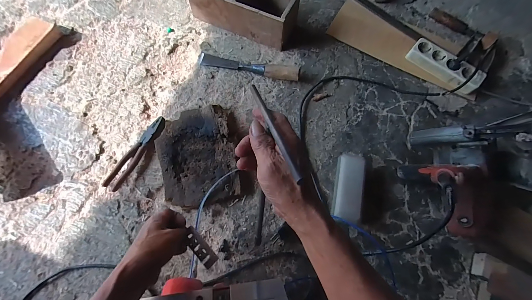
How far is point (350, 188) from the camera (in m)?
0.496
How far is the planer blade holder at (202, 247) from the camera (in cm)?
40.3
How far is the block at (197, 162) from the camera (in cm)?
54.5
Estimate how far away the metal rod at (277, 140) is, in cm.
28.2
